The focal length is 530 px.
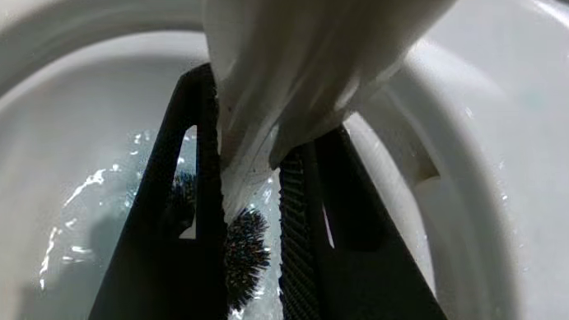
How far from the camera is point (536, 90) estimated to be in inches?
11.24

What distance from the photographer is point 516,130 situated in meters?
0.277

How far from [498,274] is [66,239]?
24.3cm

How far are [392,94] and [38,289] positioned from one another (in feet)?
0.773

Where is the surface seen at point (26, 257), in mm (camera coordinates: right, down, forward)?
(-155, 60, 303)

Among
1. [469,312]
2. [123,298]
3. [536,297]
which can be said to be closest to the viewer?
[123,298]

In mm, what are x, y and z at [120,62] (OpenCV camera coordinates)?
(-94, -56, 288)

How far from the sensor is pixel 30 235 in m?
0.305

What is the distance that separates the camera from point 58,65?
0.858ft

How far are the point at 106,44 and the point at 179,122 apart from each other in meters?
0.195

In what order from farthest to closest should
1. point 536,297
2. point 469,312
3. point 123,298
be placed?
point 469,312, point 536,297, point 123,298

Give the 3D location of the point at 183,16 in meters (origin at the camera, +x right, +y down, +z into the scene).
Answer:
(-0.055, -0.078, 0.275)

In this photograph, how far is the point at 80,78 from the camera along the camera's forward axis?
0.917 ft

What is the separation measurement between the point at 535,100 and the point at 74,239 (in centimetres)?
27.5

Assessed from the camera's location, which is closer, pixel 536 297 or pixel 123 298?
pixel 123 298

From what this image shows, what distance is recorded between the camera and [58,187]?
314 millimetres

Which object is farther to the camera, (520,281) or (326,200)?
(520,281)

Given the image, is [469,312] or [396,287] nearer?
[396,287]

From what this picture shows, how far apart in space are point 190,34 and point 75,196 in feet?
0.423

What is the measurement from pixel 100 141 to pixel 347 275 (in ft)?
0.901

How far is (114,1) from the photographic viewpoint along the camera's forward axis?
0.785 ft

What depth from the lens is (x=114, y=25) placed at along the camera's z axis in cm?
26.1

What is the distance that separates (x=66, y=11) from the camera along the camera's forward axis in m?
0.225
